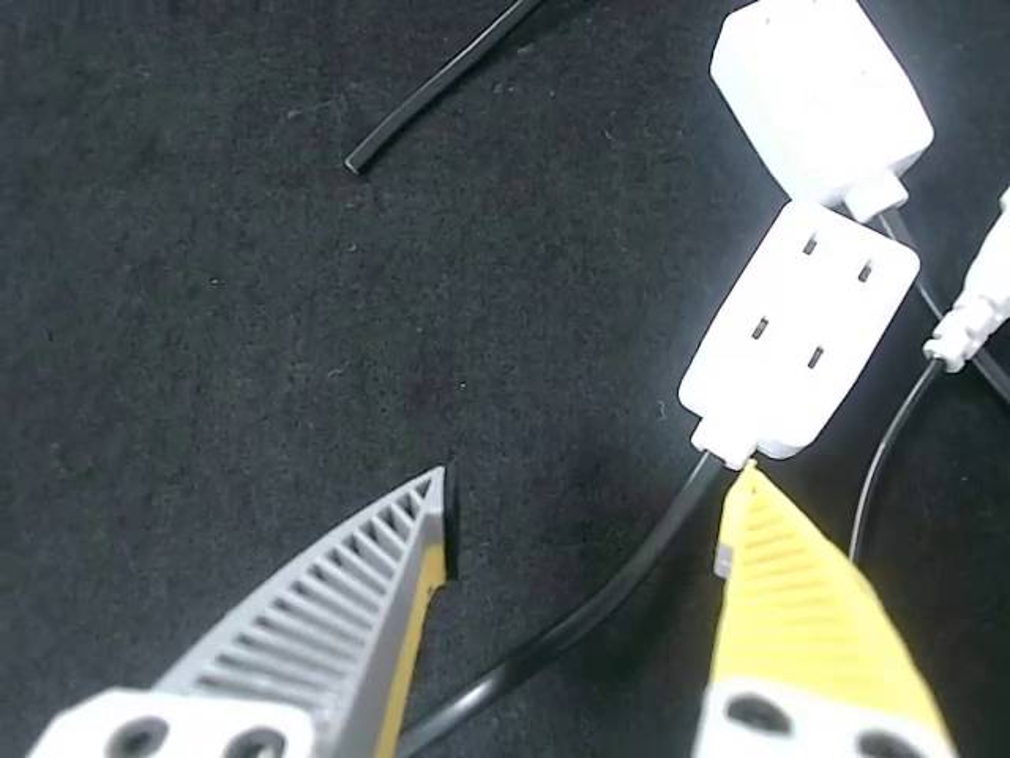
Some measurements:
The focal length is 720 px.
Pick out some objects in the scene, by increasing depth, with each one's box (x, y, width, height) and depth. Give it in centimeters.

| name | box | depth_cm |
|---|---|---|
| white plastic connector | [679, 202, 239, 267] | 14.9 |
| white plastic connector | [923, 188, 87, 185] | 15.2 |
| black cable | [396, 453, 327, 305] | 15.3 |
| black cable | [847, 358, 98, 204] | 15.7 |
| white plastic connector | [712, 0, 221, 223] | 16.3 |
| black cable | [877, 208, 133, 198] | 16.6 |

